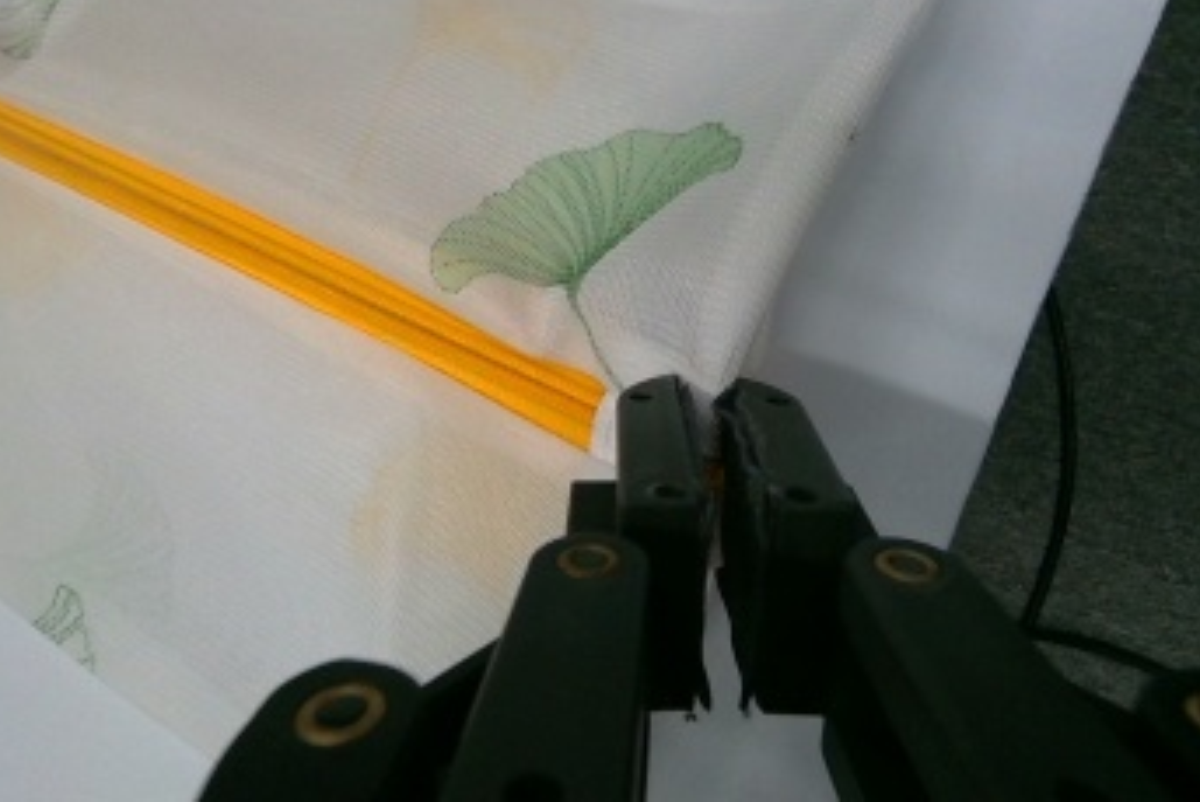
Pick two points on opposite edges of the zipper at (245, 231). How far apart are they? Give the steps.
Real size ≈ 1.3 cm
Opposite edges: (228, 266), (255, 213)
Size in the image = √((255 − 228)² + (266 − 213)²) = 59 px
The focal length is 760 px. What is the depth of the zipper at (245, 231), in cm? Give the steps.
Depth = focal length × real size / size in the image = 760 × 1.3 / 59 = 16.7 cm
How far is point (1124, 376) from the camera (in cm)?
73.1
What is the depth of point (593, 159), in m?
0.124
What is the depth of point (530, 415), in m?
0.115
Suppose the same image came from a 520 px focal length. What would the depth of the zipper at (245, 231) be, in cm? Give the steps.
Depth = focal length × real size / size in the image = 520 × 1.3 / 59 = 11.5 cm
